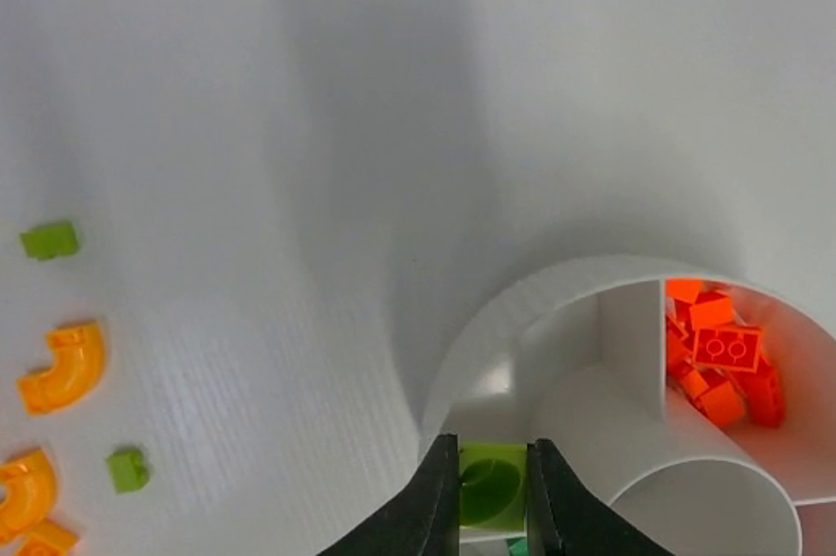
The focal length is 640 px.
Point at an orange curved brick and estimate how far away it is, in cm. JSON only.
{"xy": [59, 388], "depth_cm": 24.9}
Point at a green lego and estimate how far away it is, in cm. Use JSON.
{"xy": [54, 240], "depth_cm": 23.6}
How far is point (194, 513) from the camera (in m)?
0.272
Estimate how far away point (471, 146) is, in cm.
24.5
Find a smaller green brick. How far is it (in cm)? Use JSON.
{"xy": [130, 474], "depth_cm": 26.1}
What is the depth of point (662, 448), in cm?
16.4
